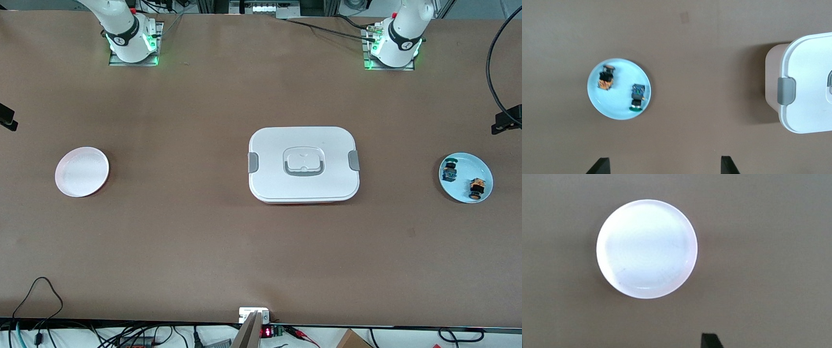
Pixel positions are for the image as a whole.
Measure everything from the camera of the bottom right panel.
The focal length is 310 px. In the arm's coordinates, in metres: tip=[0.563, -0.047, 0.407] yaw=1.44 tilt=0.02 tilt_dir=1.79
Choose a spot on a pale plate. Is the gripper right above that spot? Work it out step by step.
Pale plate: at (647, 249)
Where the gripper would land: (621, 238)
Offset right in the picture ≈ 0.048 m
Offset up in the picture ≈ -0.022 m
Picture right, in the arm's axes = (cos(yaw), sin(yaw)) = (cos(1.44), sin(1.44)) = (0.130, 0.991)
Picture up, in the arm's axes = (-sin(yaw), cos(yaw)) = (-0.991, 0.130)
Move = offset right × picture right + offset up × picture up = 0.048 × (0.130, 0.991) + (-0.022) × (-0.991, 0.130) = (0.028, 0.045) m
Target = tip + move = (0.563, -0.047) + (0.028, 0.045) = (0.591, -0.002) m
Length of the move = √(0.028² + 0.045²) = 0.053 m
Lined up (within 0.02 m)? 0.053 ≥ 0.02, so no
